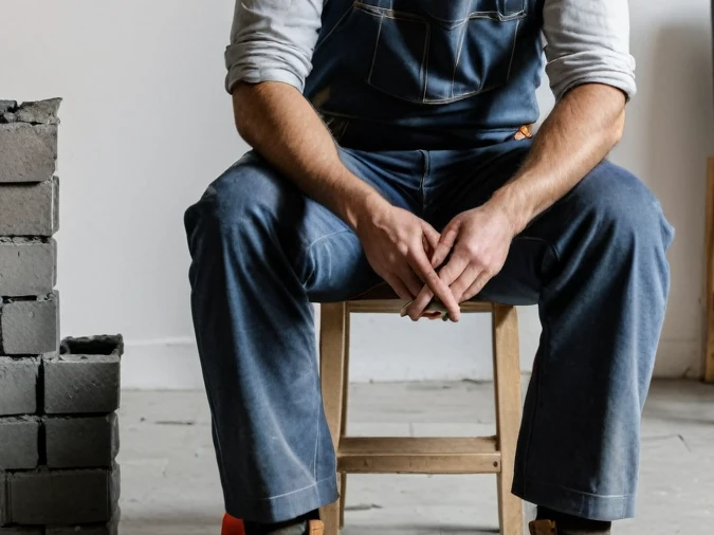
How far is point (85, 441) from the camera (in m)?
1.888
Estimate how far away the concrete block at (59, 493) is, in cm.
188.4
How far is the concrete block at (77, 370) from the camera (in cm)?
188.7
